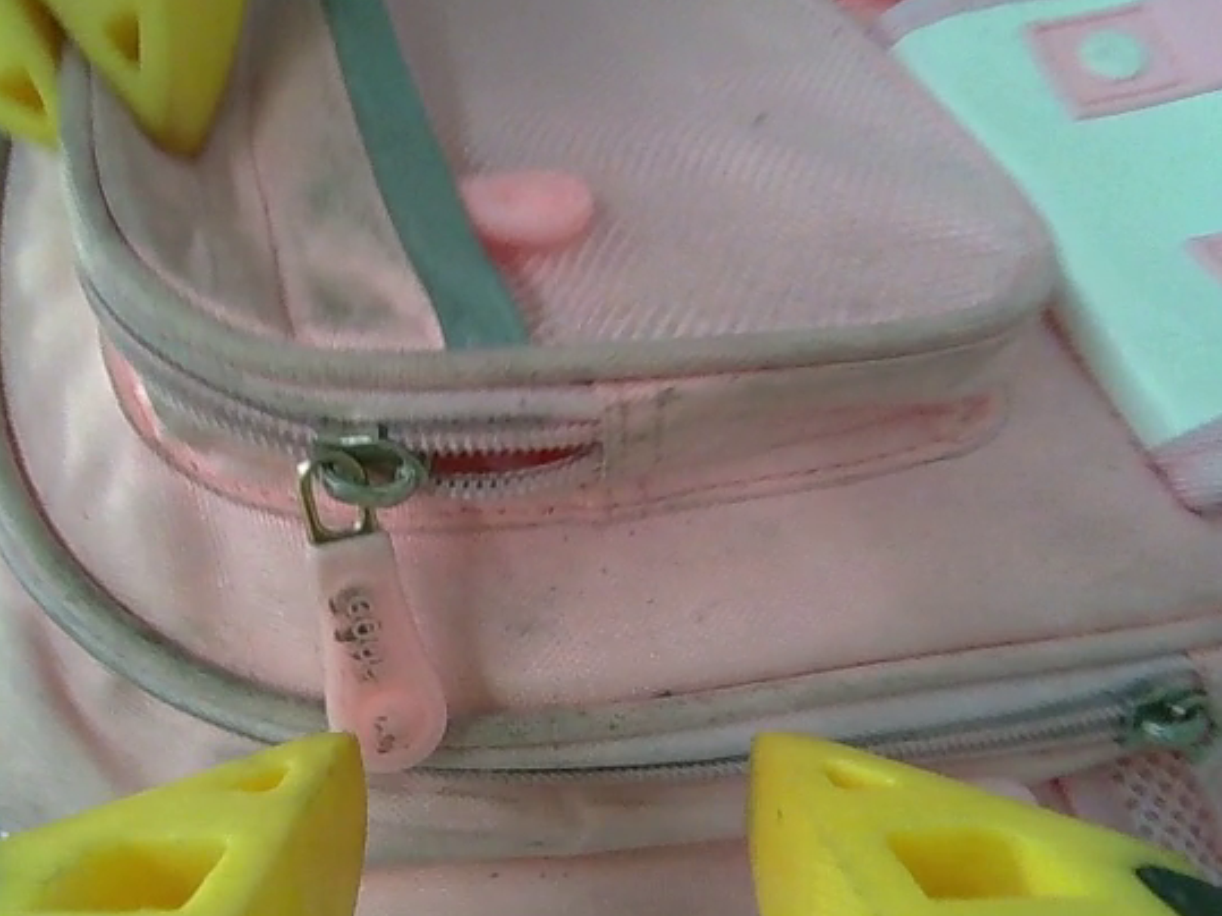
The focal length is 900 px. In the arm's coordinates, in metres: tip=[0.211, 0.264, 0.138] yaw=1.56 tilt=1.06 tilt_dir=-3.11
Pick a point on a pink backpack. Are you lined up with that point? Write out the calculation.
Pink backpack: at (579, 400)
Where the gripper would land if it went straight down: (580, 862)
Error right in the image ≈ 0.005 m
Error up in the image ≈ 0.040 m
Image right, in the arm's axes = (cos(yaw), sin(yaw)) = (cos(1.56), sin(1.56)) = (0.011, 1.000)
Image up, in the arm's axes = (-sin(yaw), cos(yaw)) = (-1.000, 0.011)
Move = error right × image right + error up × image up = 0.005 × (0.011, 1.000) + 0.040 × (-1.000, 0.011) = (-0.040, 0.005) m
Target = tip + move = (0.211, 0.264) + (-0.040, 0.005) = (0.171, 0.269) m
Length of the move = √((-0.040)² + 0.005²) = 0.040 m
Lined up (within 0.02 m)? 0.040 ≥ 0.02, so no
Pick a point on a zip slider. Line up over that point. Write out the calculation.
Zip slider: at (382, 683)
Where the gripper would land if it went straight down: (580, 862)
Error right in the image ≈ -0.023 m
Error up in the image ≈ 0.016 m
Image right, in the arm's axes = (cos(yaw), sin(yaw)) = (cos(1.56), sin(1.56)) = (0.011, 1.000)
Image up, in the arm's axes = (-sin(yaw), cos(yaw)) = (-1.000, 0.011)
Move = error right × image right + error up × image up = -0.023 × (0.011, 1.000) + 0.016 × (-1.000, 0.011) = (-0.016, -0.023) m
Target = tip + move = (0.211, 0.264) + (-0.016, -0.023) = (0.195, 0.241) m
Length of the move = √((-0.016)² + (-0.023)²) = 0.028 m
Lined up before the move (within 0.02 m)? 0.028 ≥ 0.02, so no
